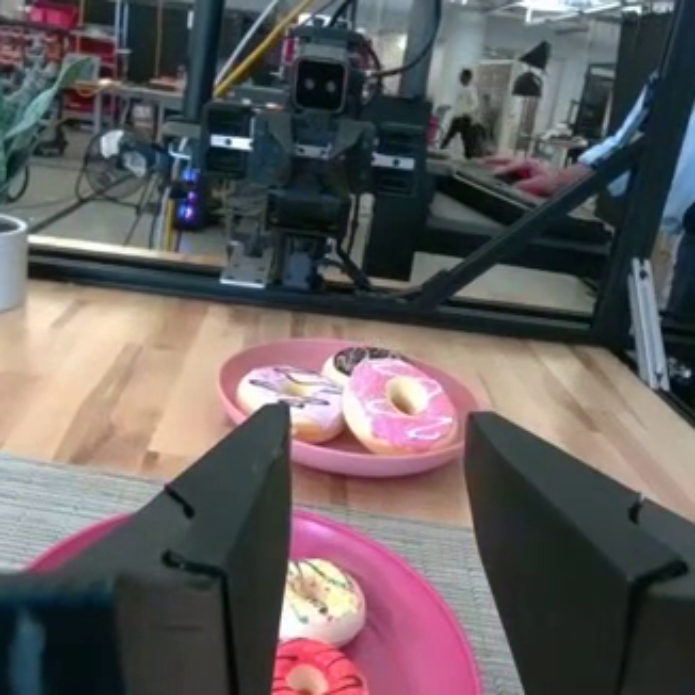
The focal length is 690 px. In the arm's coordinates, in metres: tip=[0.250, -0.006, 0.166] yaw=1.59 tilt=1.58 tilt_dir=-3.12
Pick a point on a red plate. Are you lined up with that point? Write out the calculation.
Red plate: pixel (431, 617)
Going straight down, the gripper lands: below the image
Gap right in the image ≈ 0.057 m
Gap up in the image ≈ 0.142 m
Image right, in the arm's axes = (cos(yaw), sin(yaw)) = (cos(1.59), sin(1.59)) = (-0.019, 1.000)
Image up, in the arm's axes = (-sin(yaw), cos(yaw)) = (-1.000, -0.019)
Move = gap right × image right + gap up × image up = 0.057 × (-0.019, 1.000) + 0.142 × (-1.000, -0.019) = (-0.143, 0.054) m
Goal = tip + move = (0.250, -0.006) + (-0.143, 0.054) = (0.107, 0.048) m
Distance to move = √((-0.143)² + 0.054²) = 0.153 m
Lined up (within 0.02 m)? 0.153 ≥ 0.02, so no
